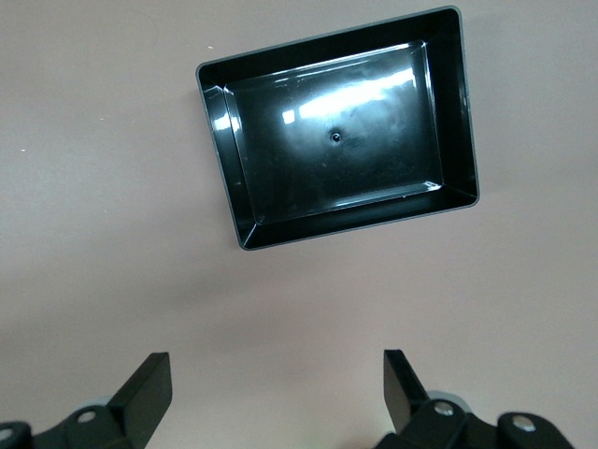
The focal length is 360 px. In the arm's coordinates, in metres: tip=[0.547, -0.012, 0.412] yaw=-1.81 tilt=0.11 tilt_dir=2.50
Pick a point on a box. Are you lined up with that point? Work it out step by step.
Box: at (338, 131)
Spot straight below the gripper: (303, 206)
Error right in the image ≈ 0.055 m
Error up in the image ≈ 0.114 m
Image right, in the arm's axes = (cos(yaw), sin(yaw)) = (cos(-1.81), sin(-1.81)) = (-0.237, -0.972)
Image up, in the arm's axes = (-sin(yaw), cos(yaw)) = (0.972, -0.237)
Move = error right * image right + error up * image up = 0.055 * (-0.237, -0.972) + 0.114 * (0.972, -0.237) = (0.098, -0.080) m
Target = tip + move = (0.547, -0.012) + (0.098, -0.080) = (0.645, -0.092) m
Length of the move = sqrt(0.098^2 + (-0.080)^2) = 0.127 m
Lined up (within 0.02 m)? 0.127 >= 0.02, so no
